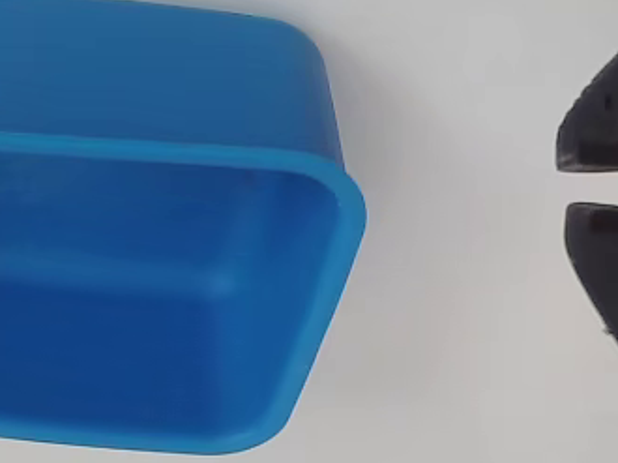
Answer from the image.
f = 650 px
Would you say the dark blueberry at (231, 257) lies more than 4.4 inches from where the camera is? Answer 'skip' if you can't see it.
skip
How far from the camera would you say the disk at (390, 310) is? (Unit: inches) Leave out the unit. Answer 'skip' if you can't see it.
skip
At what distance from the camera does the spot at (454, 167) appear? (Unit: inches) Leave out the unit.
11
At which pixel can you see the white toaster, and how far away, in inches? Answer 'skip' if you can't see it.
skip
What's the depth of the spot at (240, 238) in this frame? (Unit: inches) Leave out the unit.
11
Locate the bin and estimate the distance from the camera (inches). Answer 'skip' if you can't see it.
(49, 227), 11 inches
